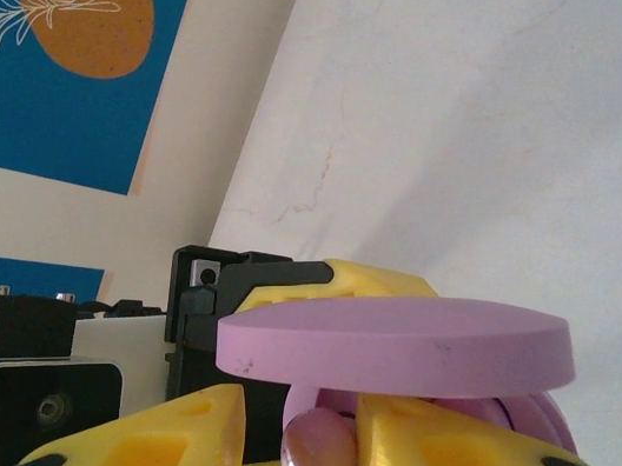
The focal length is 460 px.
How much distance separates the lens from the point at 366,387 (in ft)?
0.202

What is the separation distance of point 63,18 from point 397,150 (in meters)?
0.438

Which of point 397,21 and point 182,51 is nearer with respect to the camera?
point 397,21

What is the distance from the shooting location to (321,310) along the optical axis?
81 mm

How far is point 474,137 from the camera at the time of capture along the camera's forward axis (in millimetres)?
416

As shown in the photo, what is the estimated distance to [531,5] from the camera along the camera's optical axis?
0.396m

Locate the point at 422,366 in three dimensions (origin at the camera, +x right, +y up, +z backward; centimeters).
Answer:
(1.4, -1.7, -5.9)

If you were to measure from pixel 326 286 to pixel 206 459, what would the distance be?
0.060m

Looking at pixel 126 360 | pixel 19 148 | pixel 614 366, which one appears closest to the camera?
pixel 126 360

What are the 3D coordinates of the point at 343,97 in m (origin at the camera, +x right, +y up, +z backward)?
(0.038, 0.161, -0.554)

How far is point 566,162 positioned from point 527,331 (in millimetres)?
342

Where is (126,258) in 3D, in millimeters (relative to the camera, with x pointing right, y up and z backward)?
(-289, -40, -715)

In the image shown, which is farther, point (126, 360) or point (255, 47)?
point (255, 47)

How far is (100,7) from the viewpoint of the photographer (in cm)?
57.5

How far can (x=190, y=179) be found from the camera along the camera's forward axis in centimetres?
72.9

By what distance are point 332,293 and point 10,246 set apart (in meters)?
0.647

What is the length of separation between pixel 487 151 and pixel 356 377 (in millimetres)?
382

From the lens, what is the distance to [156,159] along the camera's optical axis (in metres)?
0.686

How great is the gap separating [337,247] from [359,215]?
4.5 centimetres

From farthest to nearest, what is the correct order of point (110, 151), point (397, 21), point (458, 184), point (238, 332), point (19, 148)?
point (110, 151)
point (19, 148)
point (397, 21)
point (458, 184)
point (238, 332)

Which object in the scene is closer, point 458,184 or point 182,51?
point 458,184

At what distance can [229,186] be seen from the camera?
717 millimetres

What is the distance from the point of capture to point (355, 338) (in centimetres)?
6.3
